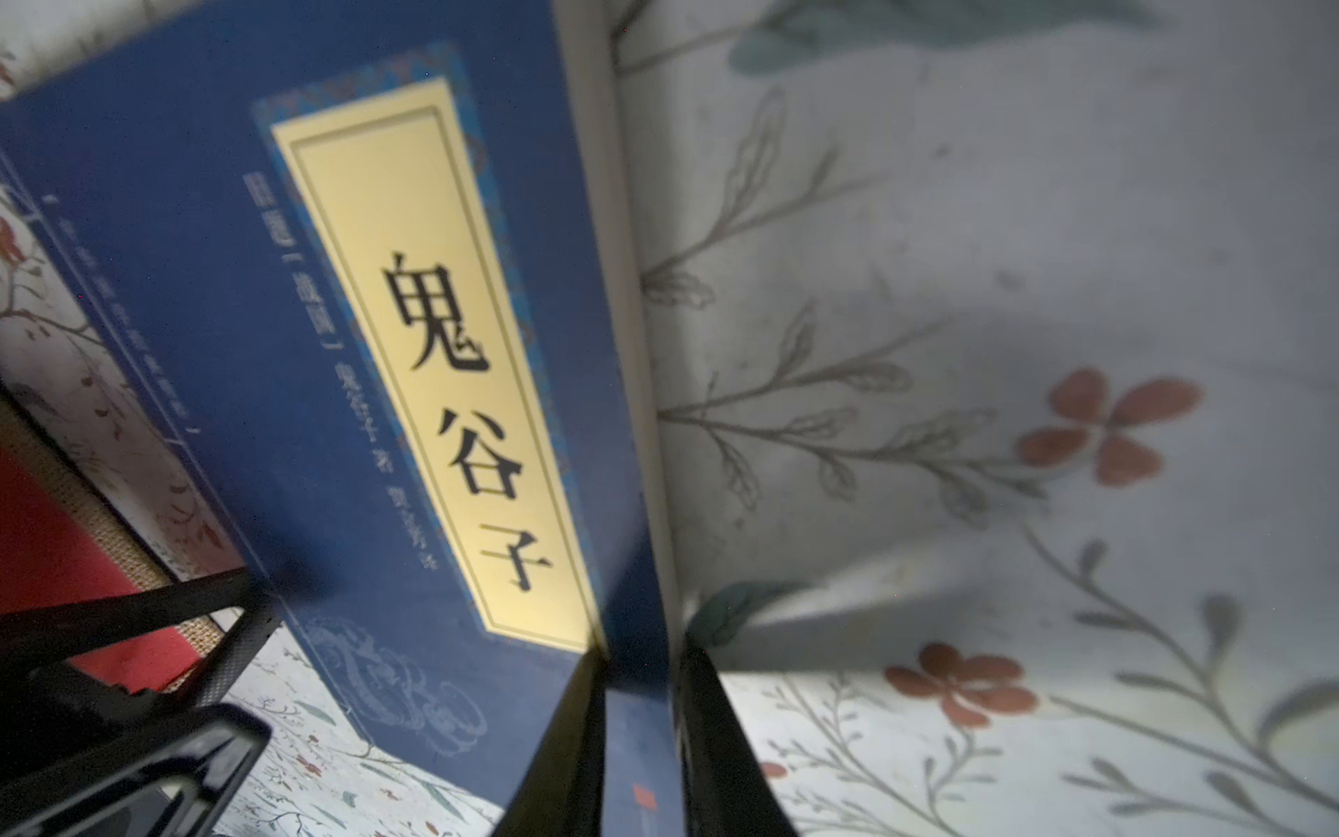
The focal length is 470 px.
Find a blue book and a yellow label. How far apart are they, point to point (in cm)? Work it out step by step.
Blue book: pixel (217, 289), depth ≈ 8.5 cm
Yellow label: pixel (435, 363), depth ≈ 7.3 cm
Offset in the image plane ≈ 4.7 cm
Depth offset = 8.5 - 7.3 = 1.2 cm
Straight-line distance = sqrt(offset in the image plane^2 + depth offset^2) = sqrt(4.7^2 + 1.2^2) = 4.9 cm
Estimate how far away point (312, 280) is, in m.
0.075
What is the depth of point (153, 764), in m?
0.124
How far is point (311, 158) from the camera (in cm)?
6.6
